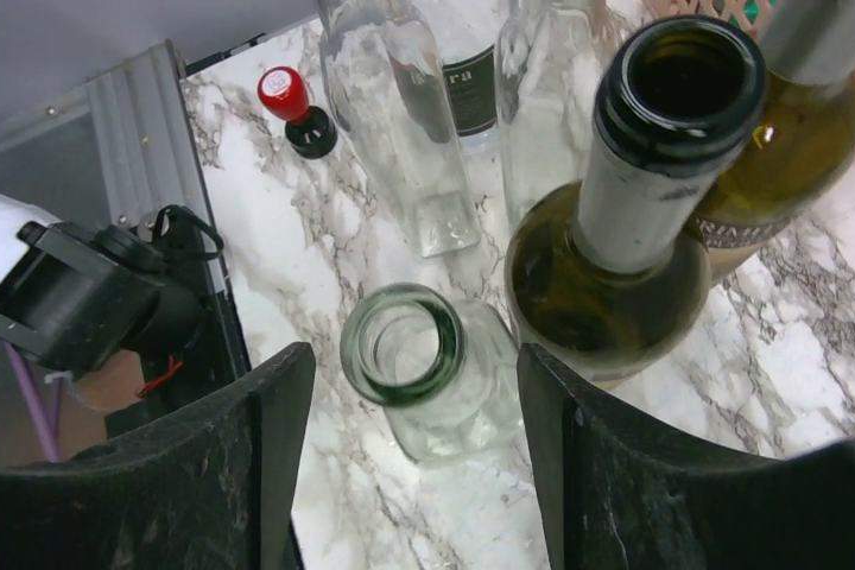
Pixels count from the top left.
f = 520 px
1. After turning this image 90 degrees to the left, is the bottle located at (606, 273) in the bottom or top half?
1: top
2: bottom
1
2. Judged from the camera's view, is the sentence 'the marble located at (798, 371) is not on the gripper's right' false or true?
1: false
2: true
1
3. Which of the marble located at (798, 371) or the bottle located at (606, 273) could be slid right, as the camera sees it, without getting any closer to the other?
1: the bottle
2: the marble
2
4. Suppose a lens blur is added that grows stronger with distance from the camera. Which of the marble located at (798, 371) or the bottle located at (606, 273) would be more blurred?
1: the bottle
2: the marble
2
